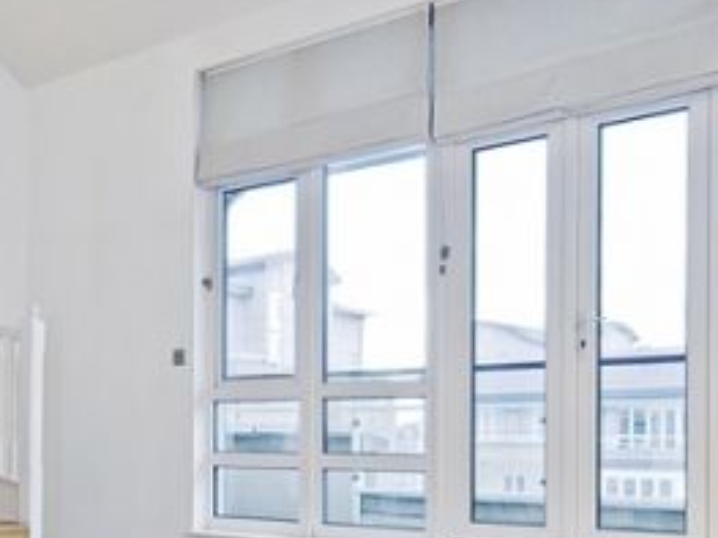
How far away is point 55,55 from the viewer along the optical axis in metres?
5.72

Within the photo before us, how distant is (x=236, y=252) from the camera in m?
5.28

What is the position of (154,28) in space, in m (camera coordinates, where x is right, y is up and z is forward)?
(-1.14, 1.31, 5.40)

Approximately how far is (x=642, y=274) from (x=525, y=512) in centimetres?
112

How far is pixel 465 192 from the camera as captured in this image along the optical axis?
4.53m

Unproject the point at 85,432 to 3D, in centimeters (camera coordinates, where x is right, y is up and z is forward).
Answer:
(-159, -96, 546)

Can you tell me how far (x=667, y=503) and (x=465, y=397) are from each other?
953 mm

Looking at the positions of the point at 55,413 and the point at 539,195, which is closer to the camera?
the point at 539,195

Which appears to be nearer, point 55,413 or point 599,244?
point 599,244

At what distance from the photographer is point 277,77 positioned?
16.8ft

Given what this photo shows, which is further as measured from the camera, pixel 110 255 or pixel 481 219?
pixel 110 255

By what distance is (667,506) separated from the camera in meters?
3.93

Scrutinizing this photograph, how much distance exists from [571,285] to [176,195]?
2254 mm

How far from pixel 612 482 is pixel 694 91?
1.57 metres

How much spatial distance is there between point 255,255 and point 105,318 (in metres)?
1.01

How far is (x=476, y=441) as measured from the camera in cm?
440

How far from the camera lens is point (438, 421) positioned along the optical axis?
14.6 feet

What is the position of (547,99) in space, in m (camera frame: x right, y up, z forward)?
(0.77, 0.69, 4.26)

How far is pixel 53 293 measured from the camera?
5.72 m

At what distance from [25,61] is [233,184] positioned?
1.65 meters

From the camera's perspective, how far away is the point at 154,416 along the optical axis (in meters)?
5.23
